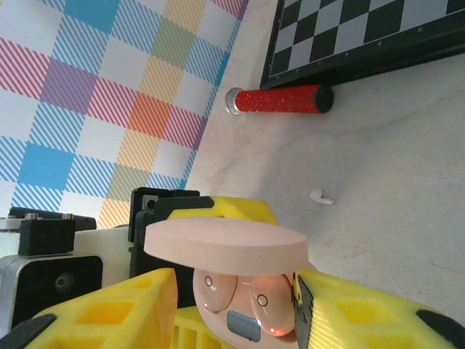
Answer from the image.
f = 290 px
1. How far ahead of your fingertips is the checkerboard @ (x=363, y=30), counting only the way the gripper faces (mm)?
I'd say 302 millimetres.
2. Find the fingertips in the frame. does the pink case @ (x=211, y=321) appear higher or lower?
In the frame, the pink case @ (x=211, y=321) appears lower than the fingertips.
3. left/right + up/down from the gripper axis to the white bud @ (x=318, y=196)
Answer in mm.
Move 114 millimetres right and 117 millimetres down.
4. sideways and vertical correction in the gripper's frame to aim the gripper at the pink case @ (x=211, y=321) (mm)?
The gripper should go 9 millimetres left and 35 millimetres down.
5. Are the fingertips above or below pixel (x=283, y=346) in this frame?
In the frame, the fingertips are above pixel (x=283, y=346).
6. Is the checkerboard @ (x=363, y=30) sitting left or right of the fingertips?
I'm going with right.
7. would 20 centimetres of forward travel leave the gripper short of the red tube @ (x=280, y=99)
Yes.
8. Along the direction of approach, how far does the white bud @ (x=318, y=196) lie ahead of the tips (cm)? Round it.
That'd be 25 centimetres.
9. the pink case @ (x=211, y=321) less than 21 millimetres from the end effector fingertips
No.
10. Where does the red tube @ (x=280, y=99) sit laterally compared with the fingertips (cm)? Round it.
Looks like 7 centimetres right.
